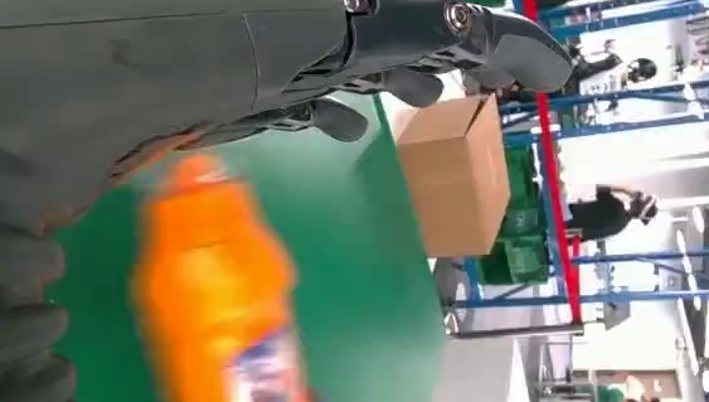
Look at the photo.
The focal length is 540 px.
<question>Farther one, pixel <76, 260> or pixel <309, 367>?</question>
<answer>Pixel <309, 367></answer>
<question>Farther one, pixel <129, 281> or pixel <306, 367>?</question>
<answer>Pixel <306, 367></answer>
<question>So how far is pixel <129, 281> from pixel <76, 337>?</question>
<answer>4.9cm</answer>
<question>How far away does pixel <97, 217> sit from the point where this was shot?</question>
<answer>36.4cm</answer>
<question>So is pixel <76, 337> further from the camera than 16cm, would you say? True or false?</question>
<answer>True</answer>
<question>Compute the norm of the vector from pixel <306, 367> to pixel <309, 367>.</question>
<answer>0.5cm</answer>
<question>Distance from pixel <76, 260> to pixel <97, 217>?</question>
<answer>3.1cm</answer>
